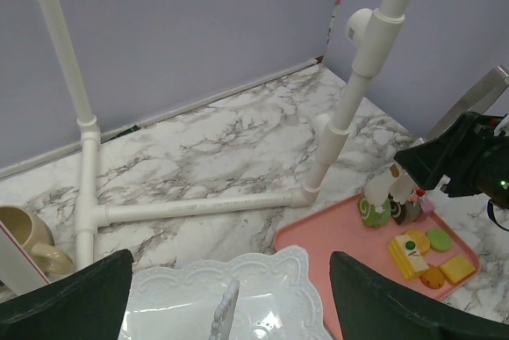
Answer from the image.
Prompt: Shifting the gripper to the camera's left: is that moving closer to the beige mug? Return JSON.
Response: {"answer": "yes"}

Prompt: Suppose a half-photo thumbnail must include the beige mug. Which half, right or left, should it show? Return JSON.
Response: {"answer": "left"}

